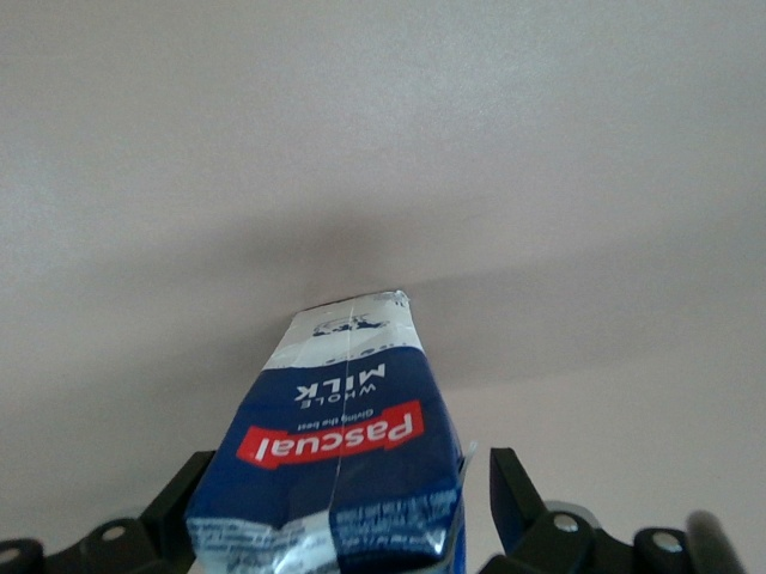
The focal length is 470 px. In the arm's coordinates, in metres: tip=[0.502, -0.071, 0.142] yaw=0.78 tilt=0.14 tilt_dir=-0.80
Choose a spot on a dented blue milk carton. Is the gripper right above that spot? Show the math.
Dented blue milk carton: pixel (333, 475)
Going straight down, the gripper lands at: (366, 327)
Error right in the picture ~ -0.002 m
Error up in the picture ~ 0.025 m, ignoring height (the point only appears below the landing spot because of the viewpoint)
Picture right, in the arm's axes = (cos(yaw), sin(yaw)) = (cos(0.78), sin(0.78)) = (0.711, 0.703)
Picture up, in the arm's axes = (-sin(yaw), cos(yaw)) = (-0.703, 0.711)
Move = error right * picture right + error up * picture up = -0.002 * (0.711, 0.703) + 0.025 * (-0.703, 0.711) = (-0.019, 0.016) m
Target = tip + move = (0.502, -0.071) + (-0.019, 0.016) = (0.483, -0.055) m
Length of the move = sqrt((-0.019)**2 + 0.016**2) = 0.025 m
Lined up (within 0.02 m)? 0.025 >= 0.02, so no
